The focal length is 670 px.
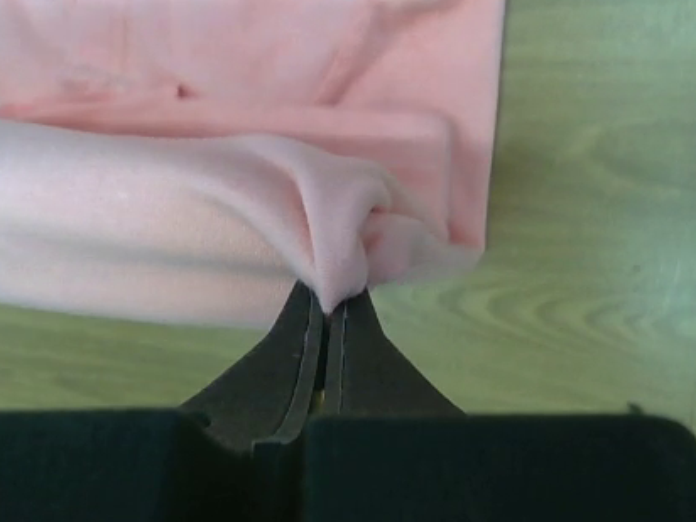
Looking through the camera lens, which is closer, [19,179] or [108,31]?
[19,179]

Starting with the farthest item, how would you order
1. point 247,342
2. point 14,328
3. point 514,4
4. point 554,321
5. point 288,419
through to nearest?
point 14,328 → point 247,342 → point 554,321 → point 514,4 → point 288,419

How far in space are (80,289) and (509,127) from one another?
172 millimetres

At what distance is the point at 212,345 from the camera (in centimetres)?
32.8

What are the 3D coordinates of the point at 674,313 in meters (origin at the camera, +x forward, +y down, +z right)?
(0.262, 0.021, 0.130)

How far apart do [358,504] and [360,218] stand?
0.103 metres

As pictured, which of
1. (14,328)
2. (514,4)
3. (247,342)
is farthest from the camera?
(14,328)

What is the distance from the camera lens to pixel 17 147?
0.164m

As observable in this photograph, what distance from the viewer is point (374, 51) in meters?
0.262

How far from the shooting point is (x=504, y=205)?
0.270m

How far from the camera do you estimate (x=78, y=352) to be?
0.352m

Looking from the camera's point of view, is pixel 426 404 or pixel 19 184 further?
pixel 19 184

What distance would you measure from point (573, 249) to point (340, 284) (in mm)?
167

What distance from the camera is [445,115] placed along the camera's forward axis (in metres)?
0.261

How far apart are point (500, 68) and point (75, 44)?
0.631 ft

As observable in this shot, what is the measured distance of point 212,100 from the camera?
27.8cm

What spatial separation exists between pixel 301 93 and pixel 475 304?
0.116 metres

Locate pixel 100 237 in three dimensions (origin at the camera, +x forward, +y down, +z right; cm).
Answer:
(15.7, -0.6, -5.8)

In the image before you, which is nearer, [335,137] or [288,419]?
[288,419]

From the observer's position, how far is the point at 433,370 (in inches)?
11.75

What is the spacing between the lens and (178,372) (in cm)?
33.8

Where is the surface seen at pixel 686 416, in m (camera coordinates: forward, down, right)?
(0.273, 0.063, 0.139)

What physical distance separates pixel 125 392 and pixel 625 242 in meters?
0.254
